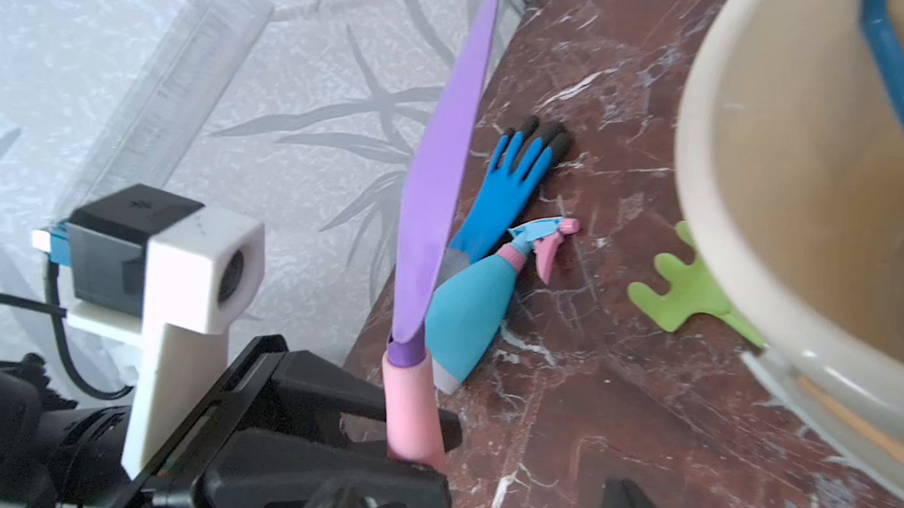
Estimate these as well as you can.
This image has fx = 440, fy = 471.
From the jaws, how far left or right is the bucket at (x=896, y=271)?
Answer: 239 millimeters right
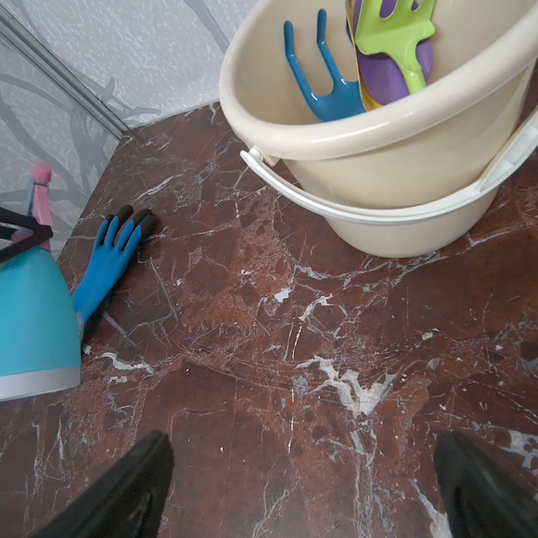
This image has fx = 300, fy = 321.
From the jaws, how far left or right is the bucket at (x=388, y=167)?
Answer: 47 millimeters right
